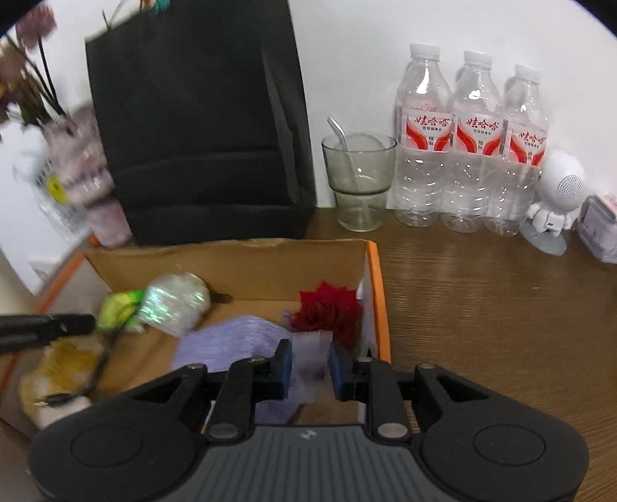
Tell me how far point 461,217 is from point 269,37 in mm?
315

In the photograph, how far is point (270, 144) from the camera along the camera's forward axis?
24.0 cm

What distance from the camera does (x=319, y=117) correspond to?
32.3cm

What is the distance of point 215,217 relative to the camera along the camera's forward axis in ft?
1.046

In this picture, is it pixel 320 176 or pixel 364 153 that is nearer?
pixel 364 153

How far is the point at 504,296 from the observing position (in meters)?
0.251

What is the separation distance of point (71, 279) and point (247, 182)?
0.771ft

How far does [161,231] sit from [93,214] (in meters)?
0.152

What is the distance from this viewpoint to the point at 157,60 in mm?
200

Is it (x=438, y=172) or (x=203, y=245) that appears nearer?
(x=203, y=245)

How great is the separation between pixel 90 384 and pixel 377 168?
37.2cm

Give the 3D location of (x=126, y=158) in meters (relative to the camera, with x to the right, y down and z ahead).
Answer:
(-0.229, -0.151, 0.284)

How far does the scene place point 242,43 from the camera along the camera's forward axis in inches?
6.95

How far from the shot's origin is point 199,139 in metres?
0.256

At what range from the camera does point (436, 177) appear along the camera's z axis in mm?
302

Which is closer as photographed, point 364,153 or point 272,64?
point 272,64

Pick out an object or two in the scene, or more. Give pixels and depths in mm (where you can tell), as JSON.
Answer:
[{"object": "smoked drinking glass", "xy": [359, 181]}, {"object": "wooden desk", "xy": [482, 309], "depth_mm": 245}]

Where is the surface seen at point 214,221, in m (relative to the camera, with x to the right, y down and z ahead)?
(-0.113, -0.067, 0.322)
